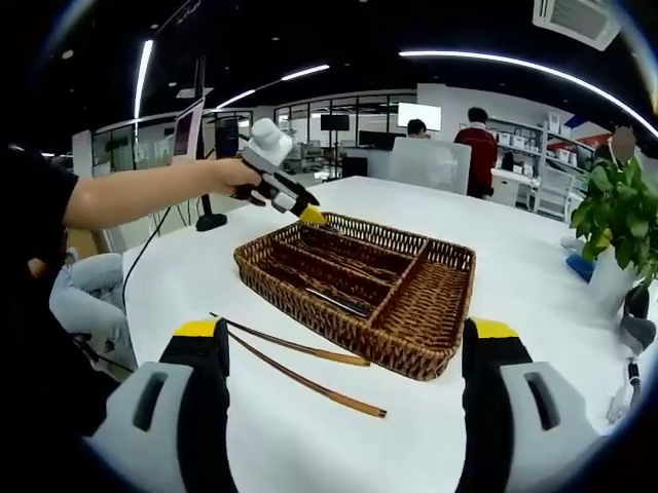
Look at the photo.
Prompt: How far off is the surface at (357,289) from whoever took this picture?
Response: Approximately 12.1 in

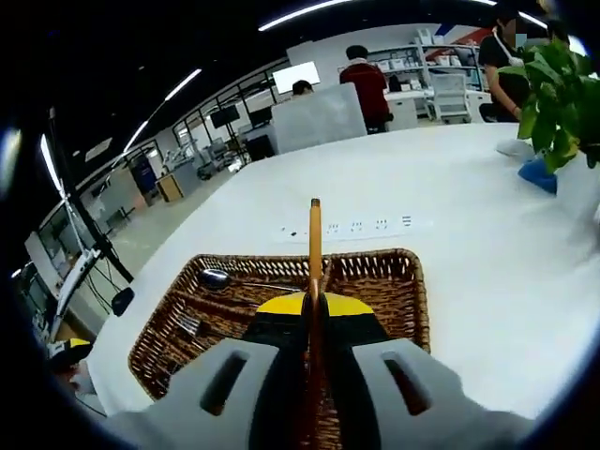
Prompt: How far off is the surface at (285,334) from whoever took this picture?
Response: Approximately 2.8 in

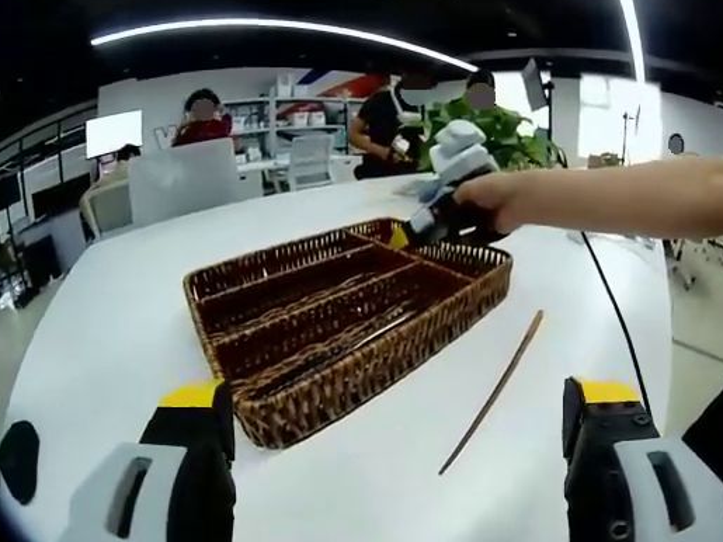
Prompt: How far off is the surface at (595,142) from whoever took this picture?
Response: Approximately 127.3 in

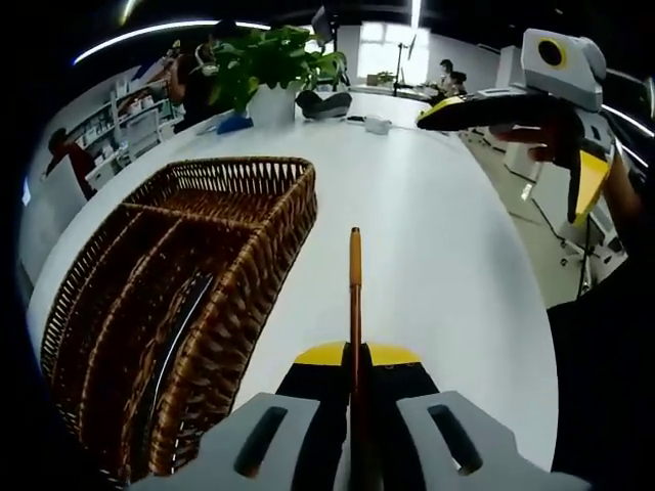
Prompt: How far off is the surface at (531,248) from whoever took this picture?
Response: Approximately 51.4 in

